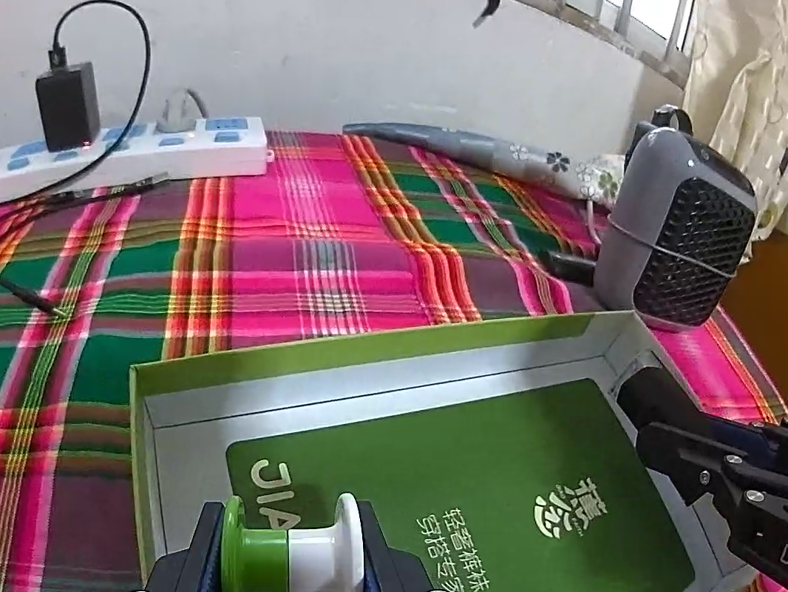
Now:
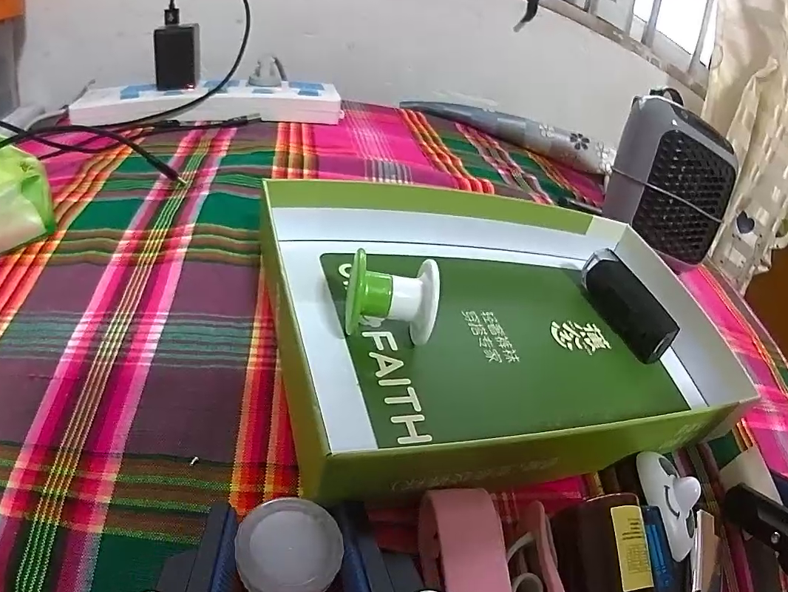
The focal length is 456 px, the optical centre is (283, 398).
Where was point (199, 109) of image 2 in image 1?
[94, 175]
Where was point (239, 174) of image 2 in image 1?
[129, 292]
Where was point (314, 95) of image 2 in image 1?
[234, 139]
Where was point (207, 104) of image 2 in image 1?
[103, 168]
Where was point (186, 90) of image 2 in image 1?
[81, 149]
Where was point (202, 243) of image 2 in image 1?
[76, 441]
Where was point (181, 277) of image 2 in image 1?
[53, 504]
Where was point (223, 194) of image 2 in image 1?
[106, 337]
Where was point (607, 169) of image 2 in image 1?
[590, 194]
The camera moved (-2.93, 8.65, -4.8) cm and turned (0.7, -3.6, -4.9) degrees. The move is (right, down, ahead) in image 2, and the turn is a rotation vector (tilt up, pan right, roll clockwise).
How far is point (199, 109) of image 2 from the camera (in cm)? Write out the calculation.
Match in image 1: (94, 175)
Lens distortion: too large to triangulate
Depth ≈ 34.1 cm
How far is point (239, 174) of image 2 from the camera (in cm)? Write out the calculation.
Match in image 1: (129, 292)
Lens distortion: too large to triangulate
Depth ≈ 26.4 cm
